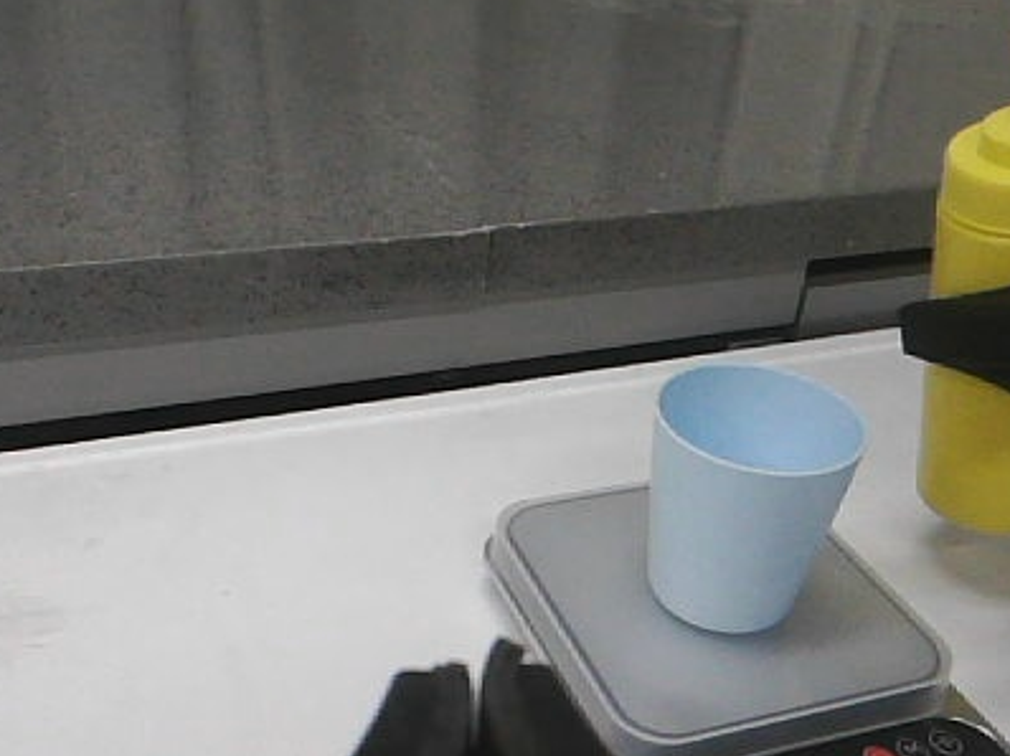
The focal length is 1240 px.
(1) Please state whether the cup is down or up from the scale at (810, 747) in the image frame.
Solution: up
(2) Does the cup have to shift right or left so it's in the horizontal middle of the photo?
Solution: left
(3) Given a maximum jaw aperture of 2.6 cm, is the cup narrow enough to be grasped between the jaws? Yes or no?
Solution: no
